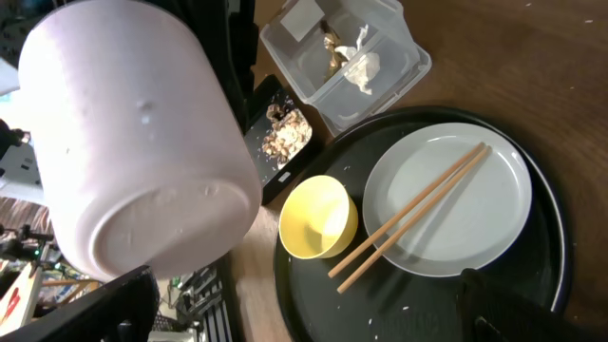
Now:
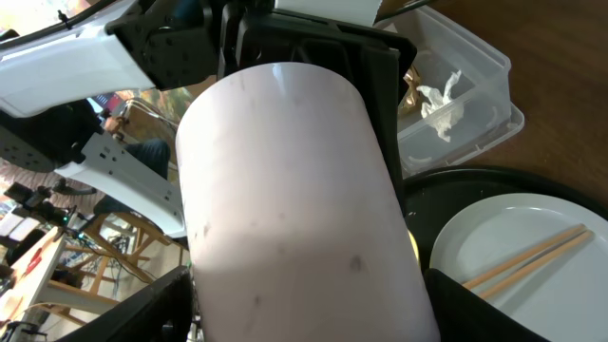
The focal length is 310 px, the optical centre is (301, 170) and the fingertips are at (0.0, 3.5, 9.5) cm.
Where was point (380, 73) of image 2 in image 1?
[194, 2]
